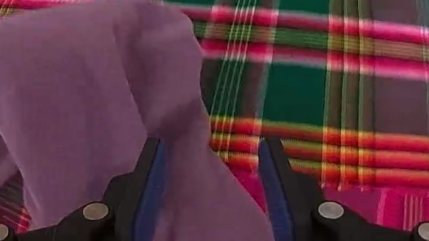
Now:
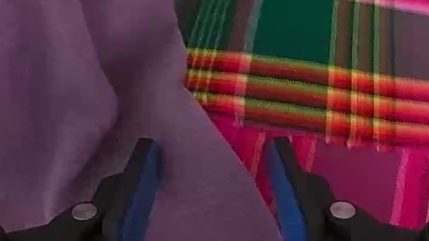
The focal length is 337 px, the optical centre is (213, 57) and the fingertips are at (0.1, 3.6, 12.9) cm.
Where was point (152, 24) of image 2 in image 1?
[184, 100]
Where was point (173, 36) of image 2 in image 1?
[199, 108]
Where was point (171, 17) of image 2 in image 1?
[197, 93]
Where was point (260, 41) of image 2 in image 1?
[268, 108]
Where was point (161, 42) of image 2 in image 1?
[190, 114]
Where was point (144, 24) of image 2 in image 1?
[178, 101]
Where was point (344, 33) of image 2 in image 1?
[335, 99]
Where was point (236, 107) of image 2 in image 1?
[251, 162]
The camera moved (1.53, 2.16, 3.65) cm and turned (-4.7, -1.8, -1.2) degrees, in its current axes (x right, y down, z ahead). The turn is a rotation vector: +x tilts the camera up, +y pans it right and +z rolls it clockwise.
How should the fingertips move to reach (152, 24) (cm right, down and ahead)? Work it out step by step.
In image 1: (184, 100)
Lens distortion: small
Without the rotation = (184, 100) rotated by (4.7, 1.8, 1.2) degrees = (194, 72)
Parallax in y = 72 - 24 = 48 px
Pixels from centre = 72 - 57 = 15 px
Depth = (focal length * move down - pixels from centre * move ahead) / parallax = (337 * 2.16 - 15 * 3.65) / 48 = (727.92 - 54.75) / 48 = 673.17 / 48 = 14.0 cm
Right of the camera = (x - centre x) * depth / focal length = (152 - 213) * 14.0 / 337 = -2.5 cm
Down from the camera = (y - centre y) * depth / focal length = (24 - 57) * 14.0 / 337 = -1.4 cm
From the fingertips = (right, down, depth) - fingertips = (-2.5, -1.4, 14.0) - (0.1, 3.6, 12.9) = (-2.6, -5.0, 1.1) cm
If I closed now, would that point be between the fingertips? no
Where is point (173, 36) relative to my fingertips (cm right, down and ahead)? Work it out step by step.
In image 1: (199, 108)
Lens distortion: small
Without the rotation = (199, 108) rotated by (4.7, 1.8, 1.2) degrees = (209, 80)
Parallax in y = 80 - 36 = 44 px
Pixels from centre = 80 - 57 = 23 px
Depth = (focal length * move down - pixels from centre * move ahead) / parallax = (337 * 2.16 - 23 * 3.65) / 44 = (727.92 - 83.95) / 44 = 643.97 / 44 = 14.6 cm
Right of the camera = (x - centre x) * depth / focal length = (173 - 213) * 14.6 / 337 = -1.7 cm
Down from the camera = (y - centre y) * depth / focal length = (36 - 57) * 14.6 / 337 = -0.9 cm
From the fingertips = (right, down, depth) - fingertips = (-1.7, -0.9, 14.6) - (0.1, 3.6, 12.9) = (-1.8, -4.5, 1.7) cm
If I closed now, would that point be between the fingertips? no
